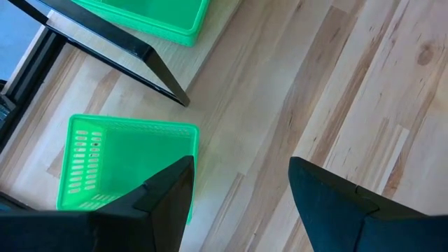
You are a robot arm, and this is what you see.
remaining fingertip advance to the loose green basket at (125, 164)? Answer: About 17.8 centimetres
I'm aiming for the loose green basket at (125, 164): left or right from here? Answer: Left
